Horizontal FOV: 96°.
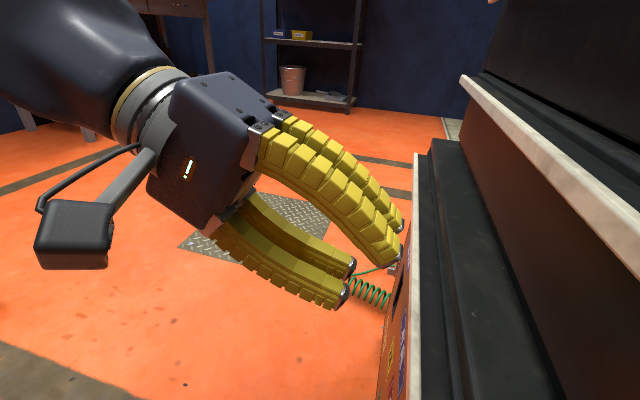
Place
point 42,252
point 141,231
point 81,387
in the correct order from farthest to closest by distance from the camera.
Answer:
1. point 141,231
2. point 81,387
3. point 42,252

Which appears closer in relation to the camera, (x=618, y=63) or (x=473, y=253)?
(x=618, y=63)

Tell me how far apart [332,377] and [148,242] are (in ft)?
2.586

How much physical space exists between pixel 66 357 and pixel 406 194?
135.8 centimetres

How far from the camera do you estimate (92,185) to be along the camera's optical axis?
1.359m

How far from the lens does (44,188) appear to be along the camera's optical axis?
1312 millimetres

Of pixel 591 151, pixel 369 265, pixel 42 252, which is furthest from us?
pixel 369 265

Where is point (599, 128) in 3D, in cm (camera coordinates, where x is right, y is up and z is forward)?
(34.7, 8.9, 35.7)

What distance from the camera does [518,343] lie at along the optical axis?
0.155 m

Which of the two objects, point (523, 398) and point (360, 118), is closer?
point (523, 398)

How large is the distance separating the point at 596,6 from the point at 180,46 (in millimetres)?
3728

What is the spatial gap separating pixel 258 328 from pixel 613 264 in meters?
0.783

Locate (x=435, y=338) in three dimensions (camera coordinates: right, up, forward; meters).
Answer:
(0.072, -0.086, 0.179)

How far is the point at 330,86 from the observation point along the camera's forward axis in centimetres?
307.5

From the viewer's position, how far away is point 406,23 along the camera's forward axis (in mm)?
2622

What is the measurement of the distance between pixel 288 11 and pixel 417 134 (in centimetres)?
179.9

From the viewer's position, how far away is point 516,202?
193 millimetres

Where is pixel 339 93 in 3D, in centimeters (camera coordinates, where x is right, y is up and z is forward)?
(20.3, 111.0, 299.5)

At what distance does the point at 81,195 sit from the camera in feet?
4.196

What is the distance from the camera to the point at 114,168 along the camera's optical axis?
59.98 inches

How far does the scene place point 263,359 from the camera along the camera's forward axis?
27.42 inches

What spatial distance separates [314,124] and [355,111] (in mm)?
681
